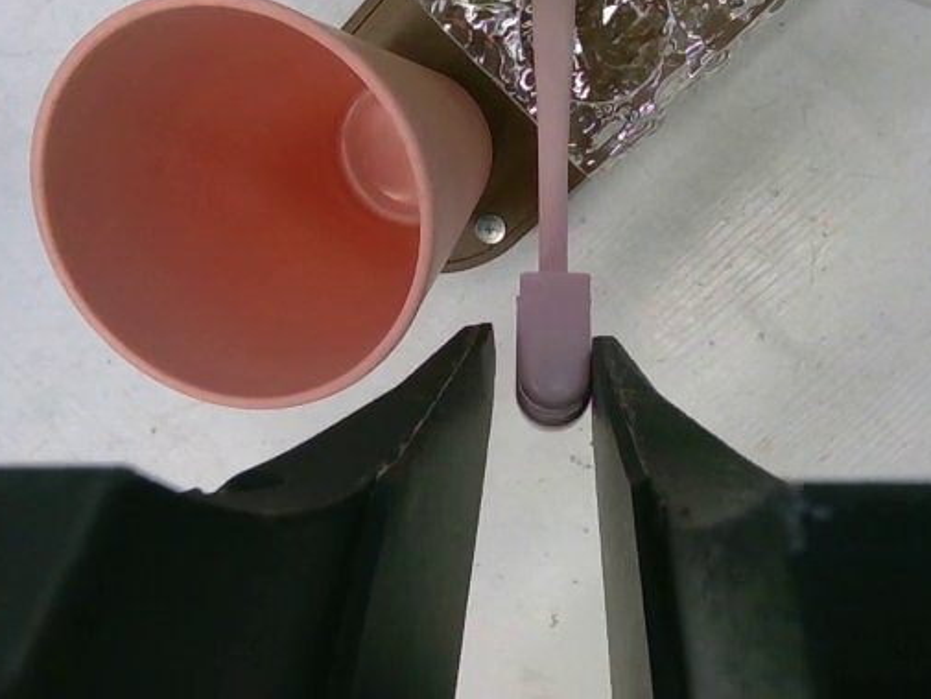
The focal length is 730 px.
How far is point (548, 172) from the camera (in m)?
0.149
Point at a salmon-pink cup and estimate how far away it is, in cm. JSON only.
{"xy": [259, 183], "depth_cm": 22.4}
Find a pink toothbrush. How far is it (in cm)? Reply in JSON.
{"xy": [553, 371], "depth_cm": 13.8}
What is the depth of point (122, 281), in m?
0.166
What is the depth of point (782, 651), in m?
0.030
